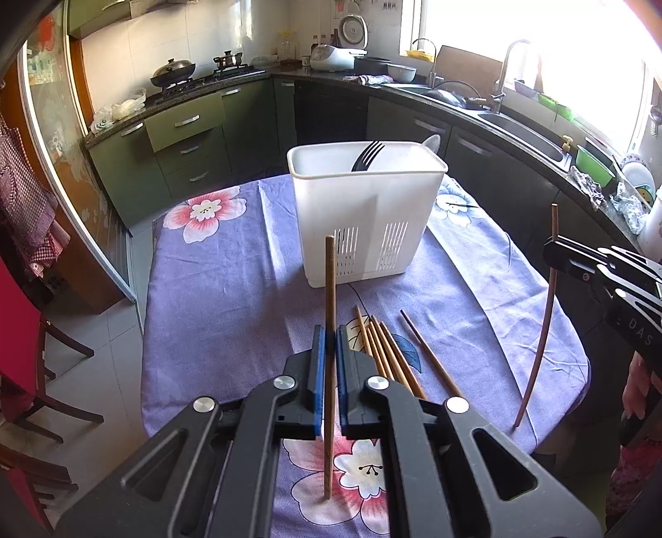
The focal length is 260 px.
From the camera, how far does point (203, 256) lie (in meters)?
0.348

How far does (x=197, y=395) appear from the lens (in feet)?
0.733

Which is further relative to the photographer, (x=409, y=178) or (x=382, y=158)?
(x=382, y=158)

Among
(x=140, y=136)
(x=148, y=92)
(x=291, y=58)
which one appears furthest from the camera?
(x=291, y=58)

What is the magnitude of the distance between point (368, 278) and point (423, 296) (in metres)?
0.076

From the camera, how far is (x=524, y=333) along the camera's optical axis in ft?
0.872

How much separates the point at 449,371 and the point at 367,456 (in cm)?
12.8

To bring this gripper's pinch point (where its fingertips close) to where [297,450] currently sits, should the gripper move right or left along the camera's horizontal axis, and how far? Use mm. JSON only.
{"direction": "left", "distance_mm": 30}

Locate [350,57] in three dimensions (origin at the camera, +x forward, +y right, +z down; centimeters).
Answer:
(105.6, 12.2, -120.1)

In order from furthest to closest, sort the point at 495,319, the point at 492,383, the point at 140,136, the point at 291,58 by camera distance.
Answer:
the point at 291,58 → the point at 140,136 → the point at 495,319 → the point at 492,383

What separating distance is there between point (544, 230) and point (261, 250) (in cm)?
79.4

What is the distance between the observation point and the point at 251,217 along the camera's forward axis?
15.80 inches

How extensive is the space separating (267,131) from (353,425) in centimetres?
190.0

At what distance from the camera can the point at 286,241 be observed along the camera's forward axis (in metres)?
0.365

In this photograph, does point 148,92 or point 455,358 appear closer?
point 455,358

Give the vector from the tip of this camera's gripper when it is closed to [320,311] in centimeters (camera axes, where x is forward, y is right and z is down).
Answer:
(16.4, -0.9, 1.2)

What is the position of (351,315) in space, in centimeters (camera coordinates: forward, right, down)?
(29.1, 2.5, 5.2)

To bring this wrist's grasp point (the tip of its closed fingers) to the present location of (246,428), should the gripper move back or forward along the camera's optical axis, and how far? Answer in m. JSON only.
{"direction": "back", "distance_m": 0.073}

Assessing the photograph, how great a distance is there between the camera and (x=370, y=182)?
7.89 inches

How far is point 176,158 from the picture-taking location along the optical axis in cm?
130.1

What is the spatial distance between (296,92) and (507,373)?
1.581 meters

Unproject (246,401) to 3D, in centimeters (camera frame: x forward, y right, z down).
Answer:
(6.9, -2.6, 4.0)

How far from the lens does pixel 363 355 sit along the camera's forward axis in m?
0.098

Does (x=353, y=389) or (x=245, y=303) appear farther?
(x=245, y=303)

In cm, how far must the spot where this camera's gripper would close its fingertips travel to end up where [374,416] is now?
6.3

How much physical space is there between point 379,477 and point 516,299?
0.301 metres

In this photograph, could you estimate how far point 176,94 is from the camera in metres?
1.088
